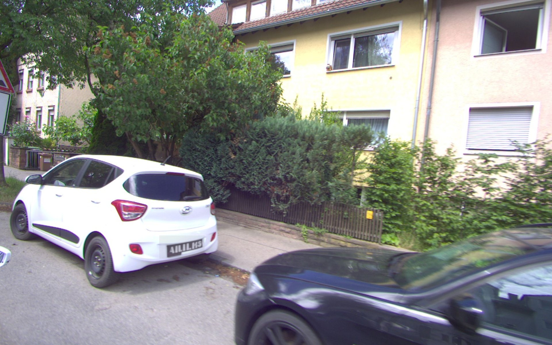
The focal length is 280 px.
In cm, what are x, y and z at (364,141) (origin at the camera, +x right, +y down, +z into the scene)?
(168, -72, 549)

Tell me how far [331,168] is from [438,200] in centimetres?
206

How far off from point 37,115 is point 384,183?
999 inches

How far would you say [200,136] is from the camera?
283 inches

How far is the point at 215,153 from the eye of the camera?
6.91 m

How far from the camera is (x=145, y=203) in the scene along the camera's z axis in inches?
131

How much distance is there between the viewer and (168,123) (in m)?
6.49

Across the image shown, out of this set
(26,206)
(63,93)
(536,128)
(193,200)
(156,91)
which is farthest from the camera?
(63,93)

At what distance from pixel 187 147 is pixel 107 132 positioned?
6.03 meters

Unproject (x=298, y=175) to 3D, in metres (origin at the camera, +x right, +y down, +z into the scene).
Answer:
(0.43, -0.09, 5.83)

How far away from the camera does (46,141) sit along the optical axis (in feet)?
60.1

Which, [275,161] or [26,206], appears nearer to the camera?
[26,206]

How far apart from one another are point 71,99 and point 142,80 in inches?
739

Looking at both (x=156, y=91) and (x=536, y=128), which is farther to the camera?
(x=536, y=128)

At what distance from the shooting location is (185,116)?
266 inches

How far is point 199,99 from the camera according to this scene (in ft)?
22.6

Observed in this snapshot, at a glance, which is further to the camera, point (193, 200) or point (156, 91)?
point (156, 91)

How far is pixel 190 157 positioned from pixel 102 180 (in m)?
3.49

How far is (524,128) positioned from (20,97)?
103 feet

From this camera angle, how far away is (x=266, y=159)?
20.6 ft

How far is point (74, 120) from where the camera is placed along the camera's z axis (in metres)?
17.6

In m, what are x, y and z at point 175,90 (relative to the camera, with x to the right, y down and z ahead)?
(-2.19, -1.86, 6.14)

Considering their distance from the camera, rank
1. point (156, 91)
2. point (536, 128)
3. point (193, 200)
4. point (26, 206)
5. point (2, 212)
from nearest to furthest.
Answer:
point (193, 200) < point (26, 206) < point (156, 91) < point (2, 212) < point (536, 128)
